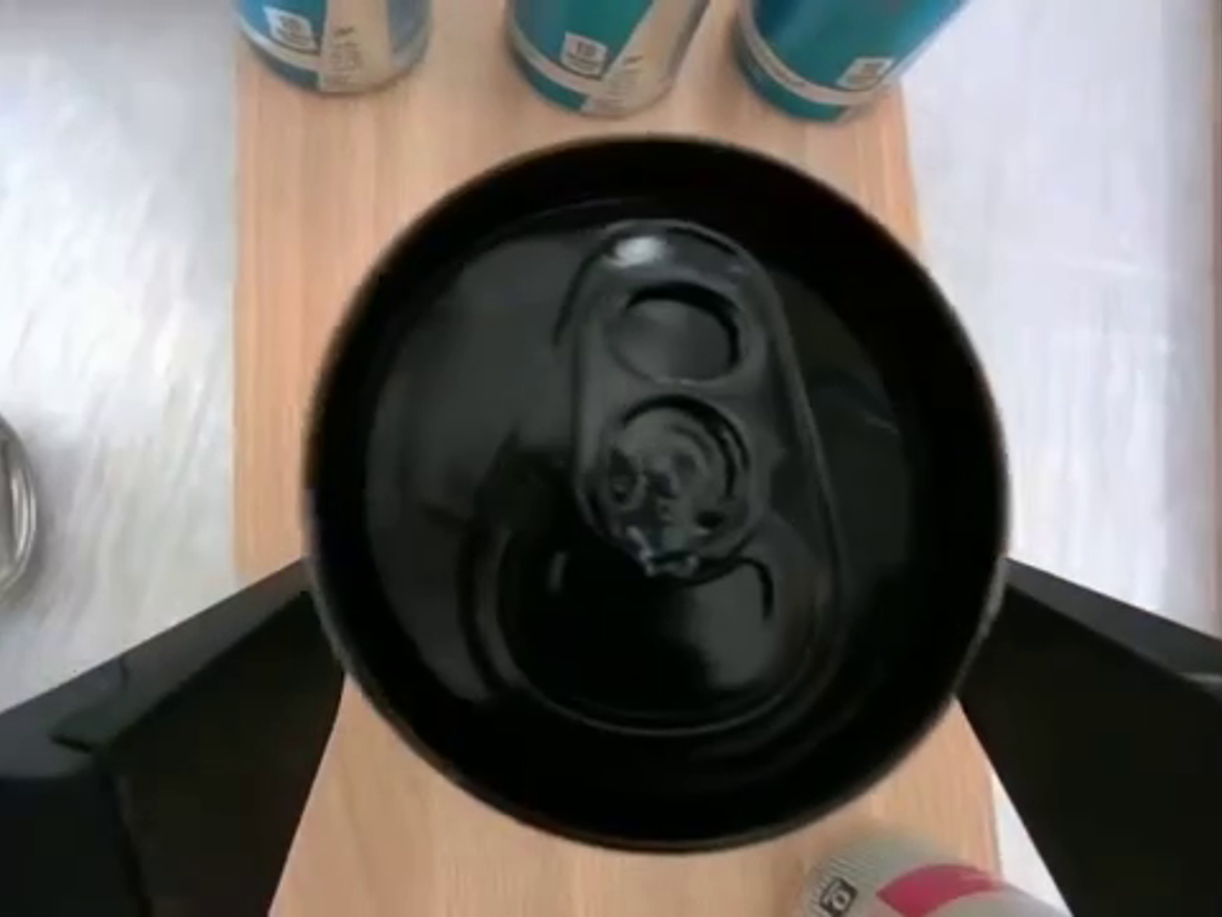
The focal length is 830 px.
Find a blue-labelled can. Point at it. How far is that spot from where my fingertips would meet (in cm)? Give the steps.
Where the fingertips would meet: at (640, 598), depth ~ 10.9 cm
Blue-labelled can: at (342, 47), depth ~ 20.4 cm
Ahead = object depth - fingertip depth = 20.4 - 10.9 = 9.5 cm
Right of the fingertips ~ -6.5 cm
Down from the fingertips ~ -12.0 cm
Total distance = sqrt(ahead**2 + right**2 + down**2) = sqrt(9.5**2 + (-6.5)**2 + (-12.0)**2) = 16.6 cm
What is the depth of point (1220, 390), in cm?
30.4
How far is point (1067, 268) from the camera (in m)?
0.303
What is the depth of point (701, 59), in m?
0.237
